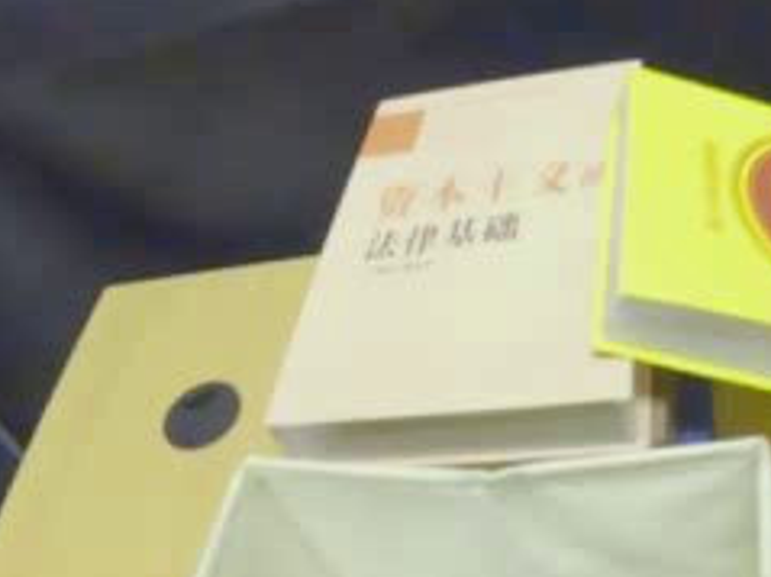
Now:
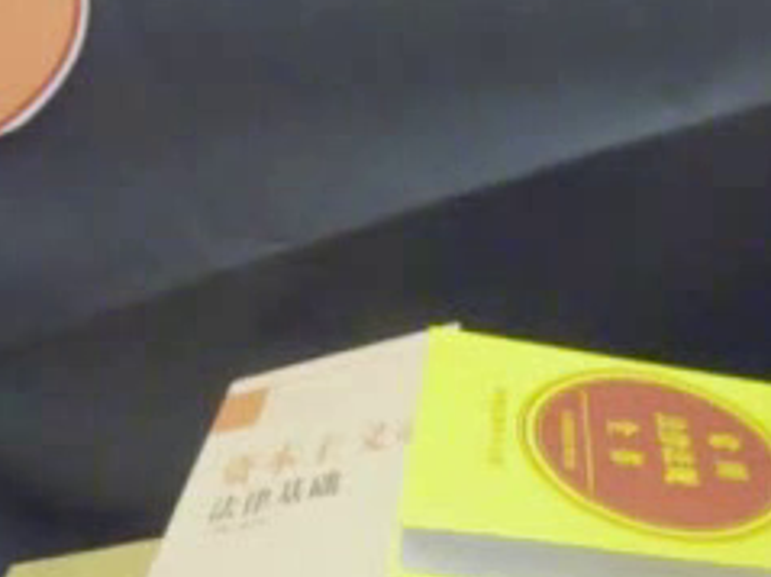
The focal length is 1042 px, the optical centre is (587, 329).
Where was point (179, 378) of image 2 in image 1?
[314, 90]
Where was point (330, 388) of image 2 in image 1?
[498, 117]
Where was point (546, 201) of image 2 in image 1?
out of view
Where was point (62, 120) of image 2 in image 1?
out of view
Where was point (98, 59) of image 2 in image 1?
out of view
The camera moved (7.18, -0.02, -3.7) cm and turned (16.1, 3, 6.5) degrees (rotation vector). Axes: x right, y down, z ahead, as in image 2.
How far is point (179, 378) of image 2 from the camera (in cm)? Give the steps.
In image 1: (314, 90)
Lens distortion: too large to triangulate
Depth ~ 75.1 cm
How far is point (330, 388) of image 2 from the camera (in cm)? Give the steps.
In image 1: (498, 117)
Lens distortion: too large to triangulate
Depth ~ 61.7 cm
